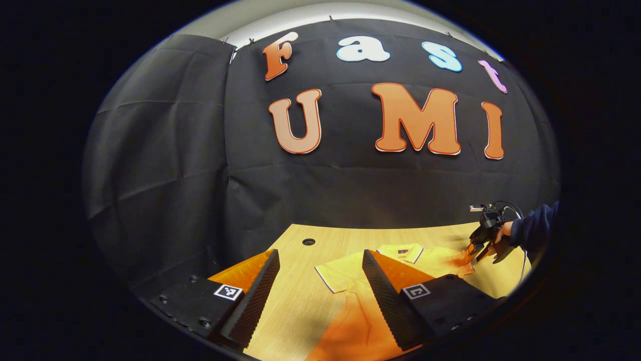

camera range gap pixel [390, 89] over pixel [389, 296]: 38 centimeters
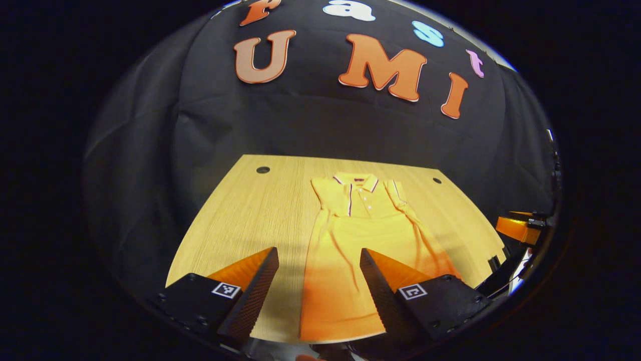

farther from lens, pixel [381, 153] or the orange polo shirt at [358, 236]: pixel [381, 153]
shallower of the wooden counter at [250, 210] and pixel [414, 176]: the wooden counter at [250, 210]
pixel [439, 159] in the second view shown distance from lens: 71 centimeters
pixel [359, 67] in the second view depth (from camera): 43 centimeters
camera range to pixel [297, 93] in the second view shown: 53 centimeters
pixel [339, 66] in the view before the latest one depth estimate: 48 centimeters
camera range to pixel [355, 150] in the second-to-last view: 58 centimeters
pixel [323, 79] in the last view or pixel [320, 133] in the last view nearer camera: pixel [323, 79] in the last view
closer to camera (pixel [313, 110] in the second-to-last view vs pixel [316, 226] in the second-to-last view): pixel [313, 110] in the second-to-last view
